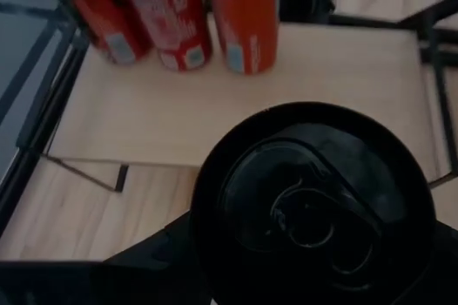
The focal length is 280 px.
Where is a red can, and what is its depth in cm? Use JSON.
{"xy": [174, 17], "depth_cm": 25.5}
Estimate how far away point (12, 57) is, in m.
0.507
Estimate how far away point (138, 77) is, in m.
0.322
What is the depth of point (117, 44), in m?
0.297
